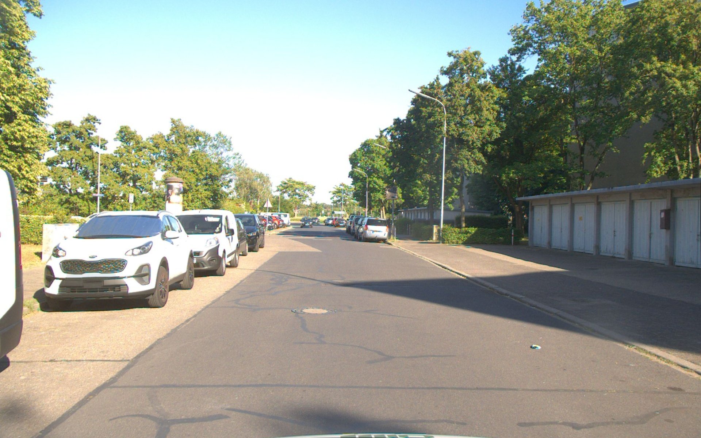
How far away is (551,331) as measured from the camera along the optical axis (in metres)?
8.61

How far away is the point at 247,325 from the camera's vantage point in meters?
8.44

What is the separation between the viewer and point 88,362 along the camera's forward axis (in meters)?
6.19

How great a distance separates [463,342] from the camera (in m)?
7.52

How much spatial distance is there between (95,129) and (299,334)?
4909 centimetres

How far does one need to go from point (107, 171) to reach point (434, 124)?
32549 millimetres

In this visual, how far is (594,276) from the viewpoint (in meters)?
17.1

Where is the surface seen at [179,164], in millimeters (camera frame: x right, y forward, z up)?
(-16813, 56184, 4621)

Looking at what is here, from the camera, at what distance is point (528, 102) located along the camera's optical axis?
1478 inches

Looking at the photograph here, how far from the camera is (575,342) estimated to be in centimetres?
787

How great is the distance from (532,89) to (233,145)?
36974 mm

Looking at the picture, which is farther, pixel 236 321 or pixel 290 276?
pixel 290 276

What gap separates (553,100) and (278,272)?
83.4 feet

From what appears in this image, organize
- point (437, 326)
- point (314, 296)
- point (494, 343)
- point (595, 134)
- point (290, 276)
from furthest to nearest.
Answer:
point (595, 134), point (290, 276), point (314, 296), point (437, 326), point (494, 343)

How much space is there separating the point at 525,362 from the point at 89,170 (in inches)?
1930

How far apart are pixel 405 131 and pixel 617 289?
32425mm

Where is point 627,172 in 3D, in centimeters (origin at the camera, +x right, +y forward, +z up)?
(1966, 4279, 297)

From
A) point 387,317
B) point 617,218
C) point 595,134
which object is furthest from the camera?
point 595,134

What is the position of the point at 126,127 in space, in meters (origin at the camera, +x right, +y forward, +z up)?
(-21.07, 53.96, 7.71)

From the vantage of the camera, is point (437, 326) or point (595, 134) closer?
point (437, 326)

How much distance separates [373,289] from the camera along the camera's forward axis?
13.1 meters

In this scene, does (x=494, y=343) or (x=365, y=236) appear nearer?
(x=494, y=343)

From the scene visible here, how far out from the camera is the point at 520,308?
10.9 meters
